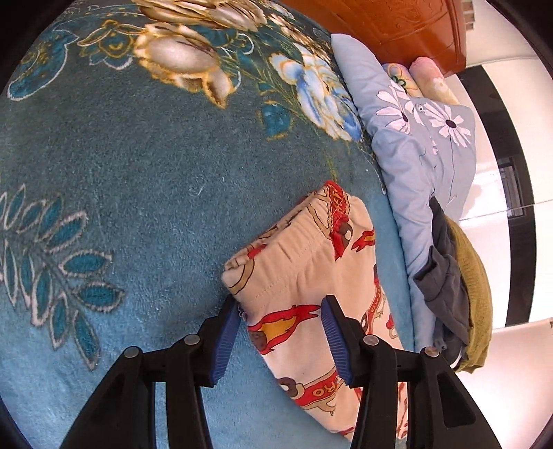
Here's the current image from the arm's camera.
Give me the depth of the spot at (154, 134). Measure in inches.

~3.9 in

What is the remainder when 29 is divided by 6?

The remainder is 5.

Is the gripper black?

Yes, it is black.

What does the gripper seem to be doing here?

It seems to be reaching for or handling a piece of printed clothing.

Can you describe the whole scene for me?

A black two-part gripper reaches over a blue-green surface decorated with flowers and leaves, where a beige printed piece of clothing is lying. Farther back there are pale blue fabric with white daisies, some dark and mustard-coloured cloth, and a reddish-brown object near the top.

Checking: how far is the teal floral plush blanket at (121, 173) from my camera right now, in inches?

~3.3 in

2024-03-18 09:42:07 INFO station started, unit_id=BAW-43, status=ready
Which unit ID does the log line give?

BAW-43

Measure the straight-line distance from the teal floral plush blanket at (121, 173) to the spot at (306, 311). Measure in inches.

~5.3 in

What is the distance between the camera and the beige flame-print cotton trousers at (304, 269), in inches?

~5.2 in

